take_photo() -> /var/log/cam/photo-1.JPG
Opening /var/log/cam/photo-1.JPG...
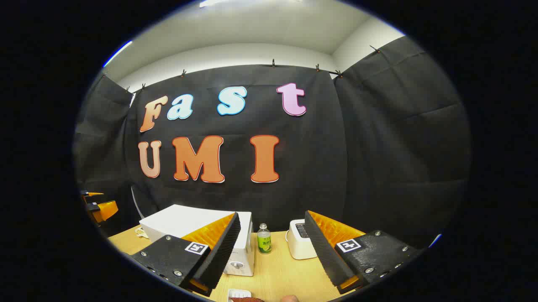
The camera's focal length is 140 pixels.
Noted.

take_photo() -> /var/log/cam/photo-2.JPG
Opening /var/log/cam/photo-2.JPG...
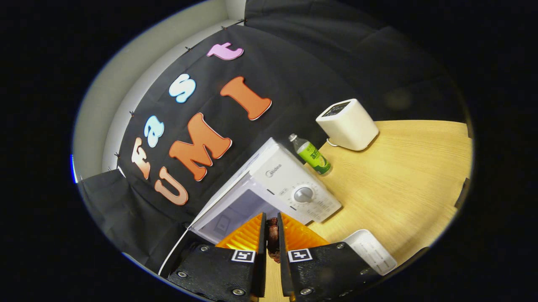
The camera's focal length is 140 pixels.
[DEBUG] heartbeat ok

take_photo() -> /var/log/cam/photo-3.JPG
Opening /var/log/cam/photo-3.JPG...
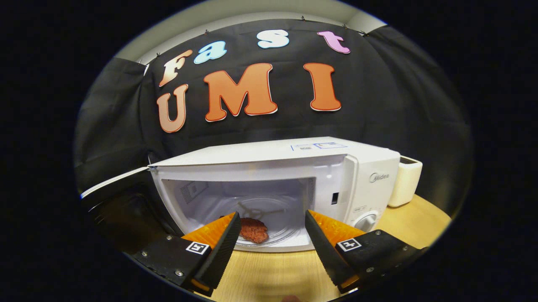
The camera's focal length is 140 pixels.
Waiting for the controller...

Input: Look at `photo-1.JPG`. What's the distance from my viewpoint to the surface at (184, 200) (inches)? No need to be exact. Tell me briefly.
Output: Roughly 28 inches from the viewpoint.
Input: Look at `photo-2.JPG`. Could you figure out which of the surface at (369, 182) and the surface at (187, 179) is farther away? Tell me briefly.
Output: It would be the surface at (187, 179).
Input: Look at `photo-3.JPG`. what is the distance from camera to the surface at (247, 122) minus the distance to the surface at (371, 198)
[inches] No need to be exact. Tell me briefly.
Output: by 19 inches
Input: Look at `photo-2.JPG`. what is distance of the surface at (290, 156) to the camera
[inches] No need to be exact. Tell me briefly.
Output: About 10 inches.
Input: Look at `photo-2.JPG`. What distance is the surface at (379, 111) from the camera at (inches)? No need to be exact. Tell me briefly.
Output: About 24 inches from the camera.
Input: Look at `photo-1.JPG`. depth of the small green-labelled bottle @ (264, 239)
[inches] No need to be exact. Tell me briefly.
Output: Approximately 18 inches.
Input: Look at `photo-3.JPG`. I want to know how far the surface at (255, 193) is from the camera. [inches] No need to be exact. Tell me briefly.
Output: Its depth is about 18 inches.
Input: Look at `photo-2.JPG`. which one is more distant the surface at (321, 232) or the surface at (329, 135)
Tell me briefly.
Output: The surface at (329, 135), I'd say.
